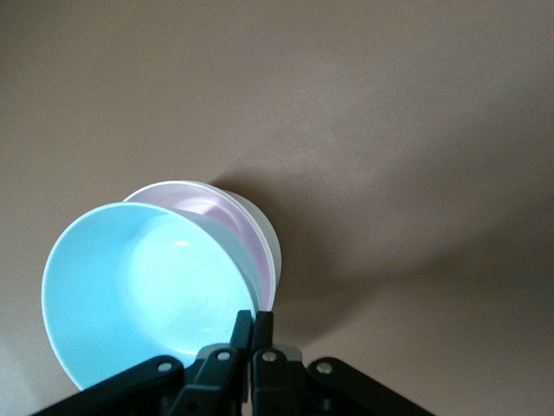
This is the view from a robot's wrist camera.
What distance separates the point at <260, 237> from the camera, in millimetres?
The depth is 222 mm.
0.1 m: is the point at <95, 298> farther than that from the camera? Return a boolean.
true
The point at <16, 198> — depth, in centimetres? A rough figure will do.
About 33 cm from the camera.
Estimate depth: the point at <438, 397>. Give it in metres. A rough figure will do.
The point at <438, 397> sits about 0.22 m away.
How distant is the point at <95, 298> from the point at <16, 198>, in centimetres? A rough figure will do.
About 23 cm.
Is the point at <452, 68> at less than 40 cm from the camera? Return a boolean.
true
